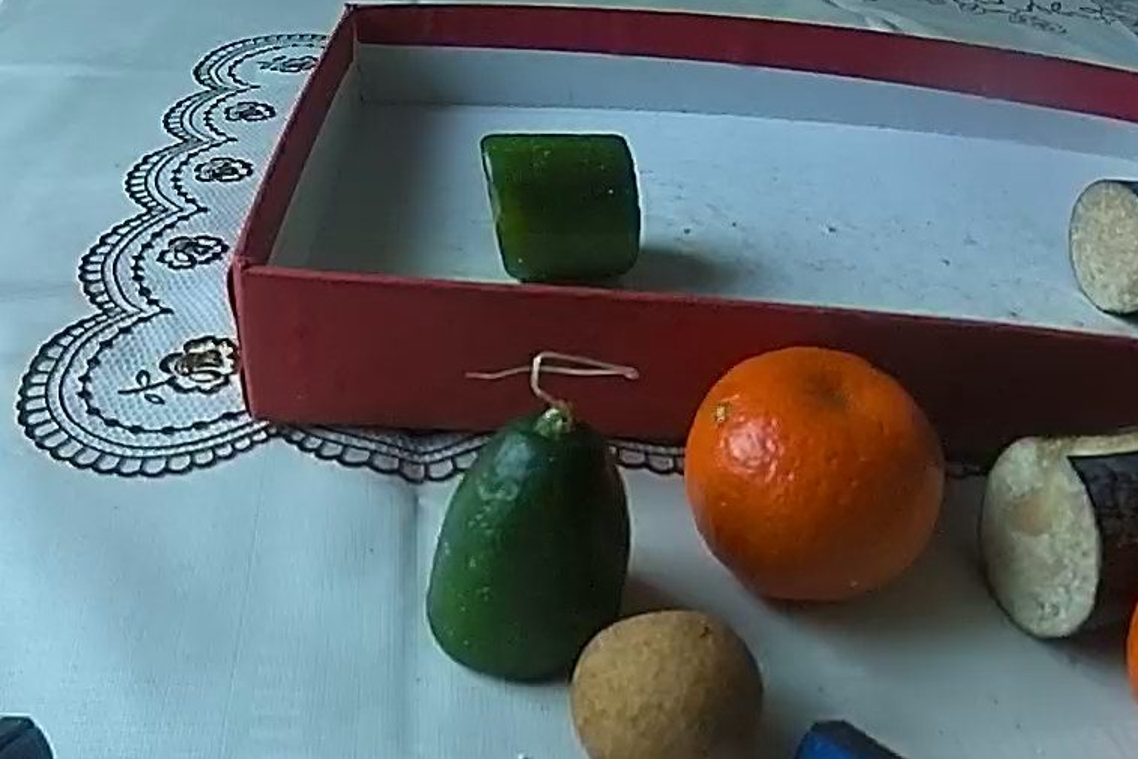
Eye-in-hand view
If a scanner read this picture from top to bottom, which of the brown round fruit near x=669, y=692 or the avocado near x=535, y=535 would get scanned first? the avocado
Suppose a robot must pull the tray near x=853, y=190, not push it, so it ends up further off-centre in the image. Which side of the tray near x=853, y=190 should the gripper hold, left or right? right
